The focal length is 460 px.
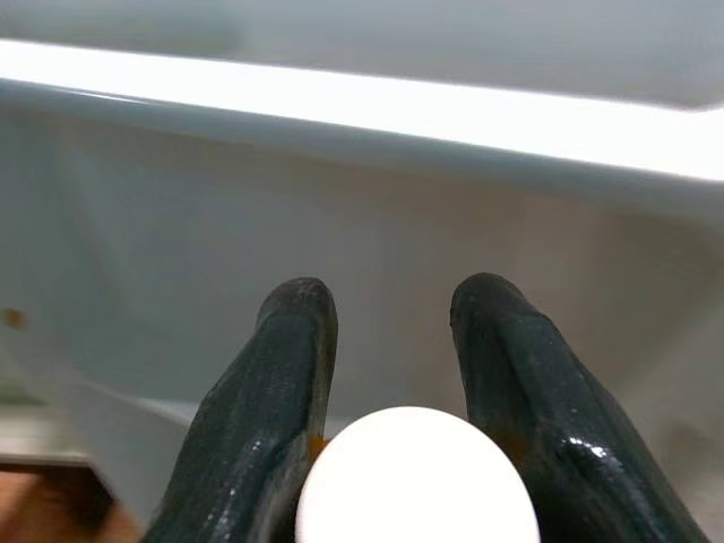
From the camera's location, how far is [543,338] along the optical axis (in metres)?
0.068

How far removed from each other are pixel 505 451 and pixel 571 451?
0.045ft

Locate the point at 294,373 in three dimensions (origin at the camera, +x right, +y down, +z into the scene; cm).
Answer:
(-0.9, 1.5, 6.4)

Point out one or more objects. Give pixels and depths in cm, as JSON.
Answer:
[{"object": "white cap", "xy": [417, 476], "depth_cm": 5.7}]

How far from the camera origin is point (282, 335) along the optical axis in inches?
2.75

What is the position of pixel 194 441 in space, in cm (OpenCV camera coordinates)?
(-2.1, 2.2, 5.8)

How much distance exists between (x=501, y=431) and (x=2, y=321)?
31.2cm

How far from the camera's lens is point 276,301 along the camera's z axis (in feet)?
0.273

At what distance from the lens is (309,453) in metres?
0.061

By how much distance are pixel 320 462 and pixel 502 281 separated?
0.053m

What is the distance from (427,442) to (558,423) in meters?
0.017

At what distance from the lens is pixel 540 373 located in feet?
0.207

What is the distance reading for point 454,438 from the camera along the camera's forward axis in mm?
61

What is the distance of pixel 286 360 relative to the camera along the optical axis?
0.065m

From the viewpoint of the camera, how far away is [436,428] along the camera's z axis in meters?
0.062
